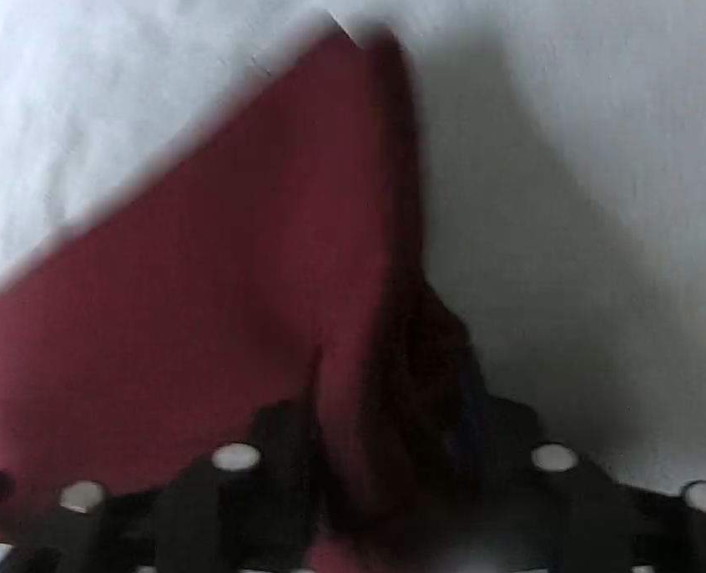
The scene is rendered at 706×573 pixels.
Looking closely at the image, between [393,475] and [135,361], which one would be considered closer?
[393,475]

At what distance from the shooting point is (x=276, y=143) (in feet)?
0.500

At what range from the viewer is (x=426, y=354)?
11.7 cm

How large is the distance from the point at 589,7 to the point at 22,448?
306 mm

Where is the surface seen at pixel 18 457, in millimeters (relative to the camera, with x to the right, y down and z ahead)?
(-179, 94, 222)

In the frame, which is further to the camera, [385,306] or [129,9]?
[129,9]

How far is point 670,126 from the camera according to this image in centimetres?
9.9

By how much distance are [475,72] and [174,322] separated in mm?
121

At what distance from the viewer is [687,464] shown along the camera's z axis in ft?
0.300

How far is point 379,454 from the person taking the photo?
0.328ft

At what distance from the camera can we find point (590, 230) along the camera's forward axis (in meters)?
0.108

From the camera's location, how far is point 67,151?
257 millimetres

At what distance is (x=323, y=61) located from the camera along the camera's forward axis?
14.9 centimetres

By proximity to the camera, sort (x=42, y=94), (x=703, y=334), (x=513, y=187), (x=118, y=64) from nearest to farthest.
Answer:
(x=703, y=334)
(x=513, y=187)
(x=118, y=64)
(x=42, y=94)

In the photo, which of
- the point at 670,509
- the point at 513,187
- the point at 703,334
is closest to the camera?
the point at 670,509

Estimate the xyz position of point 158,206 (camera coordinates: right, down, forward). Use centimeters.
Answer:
(-7.2, -2.8, 17.8)

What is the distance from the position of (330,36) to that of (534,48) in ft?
0.219

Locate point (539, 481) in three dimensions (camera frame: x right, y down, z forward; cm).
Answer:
(2.9, 3.1, 7.3)

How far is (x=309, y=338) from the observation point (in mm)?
134

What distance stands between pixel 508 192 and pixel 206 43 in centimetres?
15.0

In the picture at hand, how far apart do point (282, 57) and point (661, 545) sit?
0.568 feet

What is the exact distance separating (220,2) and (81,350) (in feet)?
0.530

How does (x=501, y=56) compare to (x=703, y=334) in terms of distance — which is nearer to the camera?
(x=703, y=334)
